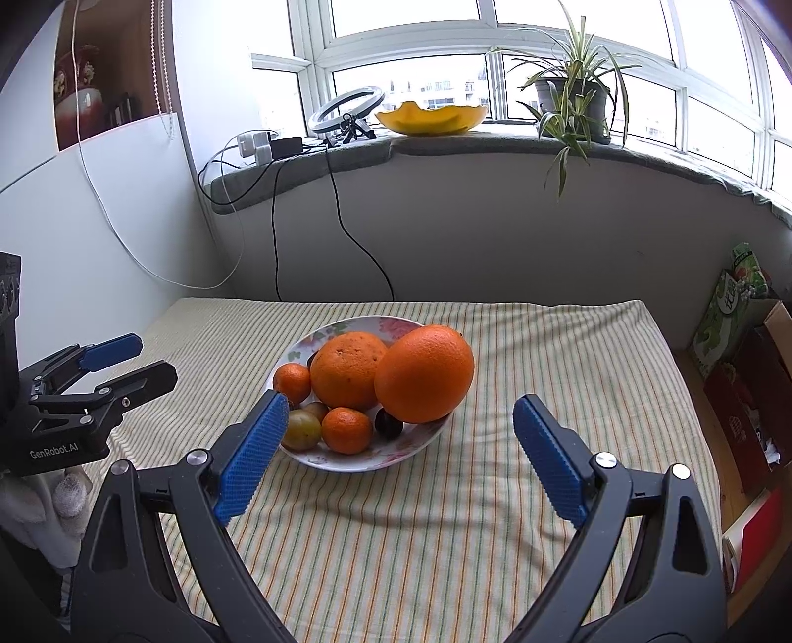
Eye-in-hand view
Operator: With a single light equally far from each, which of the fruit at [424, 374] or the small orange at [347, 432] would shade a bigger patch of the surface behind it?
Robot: the fruit
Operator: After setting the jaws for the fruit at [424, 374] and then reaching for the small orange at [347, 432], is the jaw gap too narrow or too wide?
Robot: too wide
